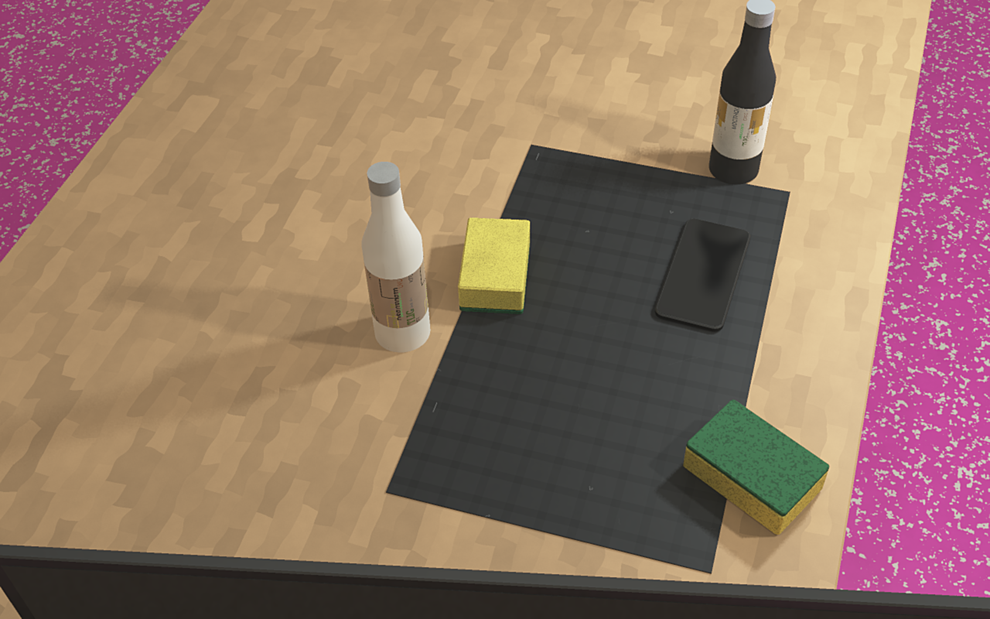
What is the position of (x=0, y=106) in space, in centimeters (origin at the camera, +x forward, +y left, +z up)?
(273.9, 110.2, 45.2)

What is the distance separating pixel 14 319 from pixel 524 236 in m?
0.568

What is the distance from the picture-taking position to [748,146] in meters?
1.416

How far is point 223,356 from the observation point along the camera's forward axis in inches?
51.50

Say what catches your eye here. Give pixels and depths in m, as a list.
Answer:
- sponge [494,265]: 1.329 m
- bottle [394,265]: 1.205 m

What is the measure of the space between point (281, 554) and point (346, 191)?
1.607ft

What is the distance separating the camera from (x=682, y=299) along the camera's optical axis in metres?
1.334

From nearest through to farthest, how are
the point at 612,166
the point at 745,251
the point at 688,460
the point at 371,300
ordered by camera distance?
the point at 688,460, the point at 371,300, the point at 745,251, the point at 612,166

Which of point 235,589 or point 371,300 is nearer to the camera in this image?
point 235,589

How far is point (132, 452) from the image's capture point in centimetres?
123.0

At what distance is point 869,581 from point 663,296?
841 mm

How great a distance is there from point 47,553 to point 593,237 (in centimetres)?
85.7

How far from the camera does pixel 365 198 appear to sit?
4.796ft

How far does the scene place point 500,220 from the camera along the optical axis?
4.508 ft

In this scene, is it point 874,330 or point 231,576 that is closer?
point 231,576

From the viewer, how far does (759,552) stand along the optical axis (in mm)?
1141

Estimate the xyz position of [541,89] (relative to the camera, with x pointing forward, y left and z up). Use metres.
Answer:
(1.588, -0.060, 0.284)

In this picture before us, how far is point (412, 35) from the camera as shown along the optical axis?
1.669 m
